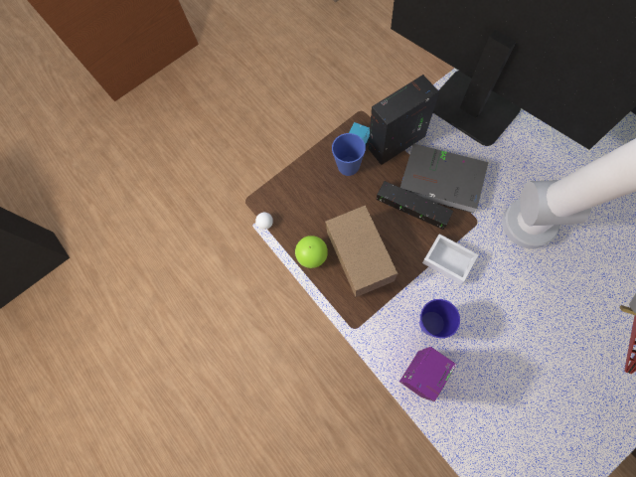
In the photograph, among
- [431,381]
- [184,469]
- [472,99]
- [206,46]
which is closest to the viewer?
[431,381]

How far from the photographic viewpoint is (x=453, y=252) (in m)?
1.09

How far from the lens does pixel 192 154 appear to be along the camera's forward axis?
1.99 meters

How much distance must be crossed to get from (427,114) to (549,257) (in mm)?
475

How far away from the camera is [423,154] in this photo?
3.781 ft

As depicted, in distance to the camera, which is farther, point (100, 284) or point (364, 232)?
point (100, 284)

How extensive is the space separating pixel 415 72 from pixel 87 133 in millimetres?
1612

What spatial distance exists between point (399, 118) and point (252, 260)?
1.00m

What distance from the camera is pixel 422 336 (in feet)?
3.41

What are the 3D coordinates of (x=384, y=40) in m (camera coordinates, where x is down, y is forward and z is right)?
(-0.982, 2.107, 0.327)

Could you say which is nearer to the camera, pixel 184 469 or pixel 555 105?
pixel 555 105

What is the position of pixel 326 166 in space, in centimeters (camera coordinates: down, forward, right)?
(-20.3, 119.9, 2.4)

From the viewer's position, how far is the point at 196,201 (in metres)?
1.91

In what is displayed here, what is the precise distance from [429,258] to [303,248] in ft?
1.07

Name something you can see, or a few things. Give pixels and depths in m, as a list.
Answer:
- box [361,250]: 1.021 m
- tray [450,258]: 1.090 m
- monitor [529,62]: 0.970 m

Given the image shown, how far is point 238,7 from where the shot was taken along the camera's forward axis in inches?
88.13

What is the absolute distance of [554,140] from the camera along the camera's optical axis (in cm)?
117.4

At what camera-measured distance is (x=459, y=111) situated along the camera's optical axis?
1.21m
